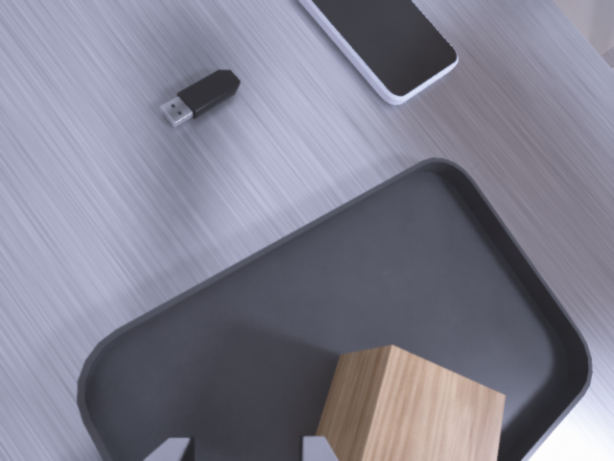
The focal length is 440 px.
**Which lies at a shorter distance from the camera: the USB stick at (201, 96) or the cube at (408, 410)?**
The cube.

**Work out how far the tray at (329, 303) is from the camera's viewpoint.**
0.224 m.

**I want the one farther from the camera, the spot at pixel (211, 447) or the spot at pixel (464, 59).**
The spot at pixel (464, 59).

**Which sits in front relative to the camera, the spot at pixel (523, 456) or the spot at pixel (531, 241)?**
The spot at pixel (523, 456).

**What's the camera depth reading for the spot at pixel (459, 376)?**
0.173 m.

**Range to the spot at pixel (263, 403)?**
0.198 m.

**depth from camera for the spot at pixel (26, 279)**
0.188 m.

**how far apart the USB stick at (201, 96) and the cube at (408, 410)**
0.183 m.

